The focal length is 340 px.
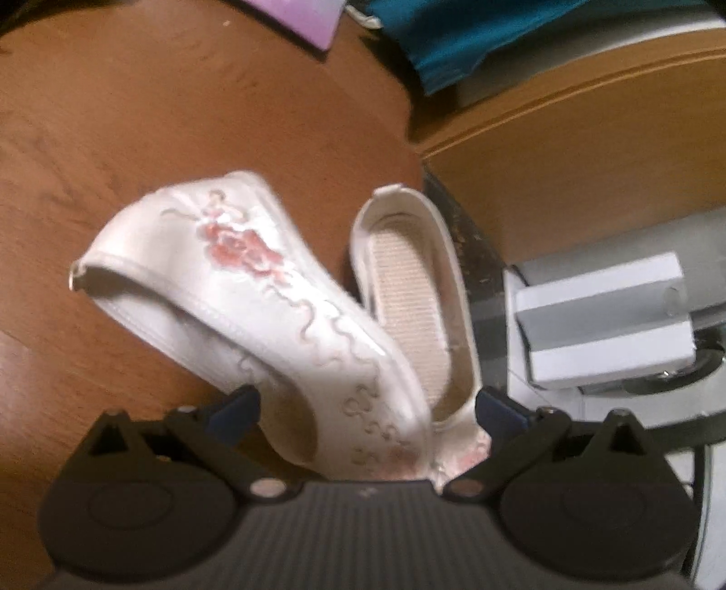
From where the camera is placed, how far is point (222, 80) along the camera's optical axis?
8.42 inches

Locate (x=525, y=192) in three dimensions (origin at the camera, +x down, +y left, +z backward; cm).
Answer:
(-17.1, -23.6, -43.5)

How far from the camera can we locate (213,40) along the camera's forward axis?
209 millimetres

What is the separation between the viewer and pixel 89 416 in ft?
0.388

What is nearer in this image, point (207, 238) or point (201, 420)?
point (201, 420)

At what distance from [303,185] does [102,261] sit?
0.608 feet

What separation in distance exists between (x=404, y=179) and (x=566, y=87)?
0.243 metres

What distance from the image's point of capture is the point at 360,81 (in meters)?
0.372

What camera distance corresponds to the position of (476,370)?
0.208 metres

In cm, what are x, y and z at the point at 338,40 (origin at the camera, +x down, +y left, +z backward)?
(-38.0, 3.8, -36.2)

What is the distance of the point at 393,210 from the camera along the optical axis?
224 millimetres

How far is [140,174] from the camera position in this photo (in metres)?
0.160

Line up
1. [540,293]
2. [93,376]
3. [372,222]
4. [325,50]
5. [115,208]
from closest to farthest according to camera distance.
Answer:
[93,376]
[115,208]
[372,222]
[325,50]
[540,293]

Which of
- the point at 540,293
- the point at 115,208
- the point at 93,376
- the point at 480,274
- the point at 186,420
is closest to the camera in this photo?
the point at 186,420

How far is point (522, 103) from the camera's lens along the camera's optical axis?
1.060 feet

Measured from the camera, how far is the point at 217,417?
0.316 ft

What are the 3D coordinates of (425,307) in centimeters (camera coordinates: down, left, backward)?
(-0.1, -4.3, -23.8)

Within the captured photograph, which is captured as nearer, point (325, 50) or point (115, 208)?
point (115, 208)

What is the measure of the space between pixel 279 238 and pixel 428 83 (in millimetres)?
355

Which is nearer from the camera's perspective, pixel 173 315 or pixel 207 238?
pixel 207 238

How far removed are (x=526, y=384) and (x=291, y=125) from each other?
1.951ft

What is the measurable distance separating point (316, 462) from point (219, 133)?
230mm

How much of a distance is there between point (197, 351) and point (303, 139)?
0.209 m
